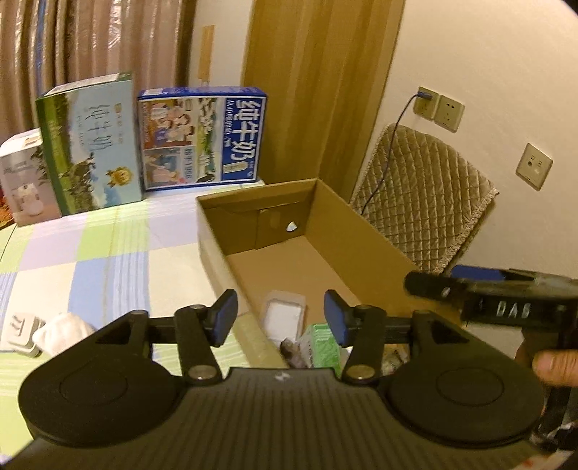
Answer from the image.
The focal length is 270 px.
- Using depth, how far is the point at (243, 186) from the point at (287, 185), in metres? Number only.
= 0.242
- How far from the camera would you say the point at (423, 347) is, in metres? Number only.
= 0.067
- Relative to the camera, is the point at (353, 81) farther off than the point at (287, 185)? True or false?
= True.
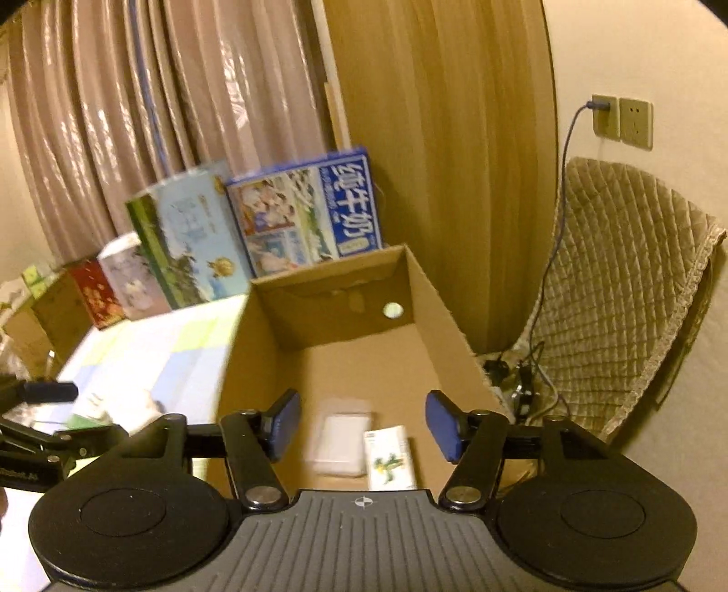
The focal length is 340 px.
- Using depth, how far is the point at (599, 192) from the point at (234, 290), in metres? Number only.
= 0.759
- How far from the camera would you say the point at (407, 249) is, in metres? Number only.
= 0.423
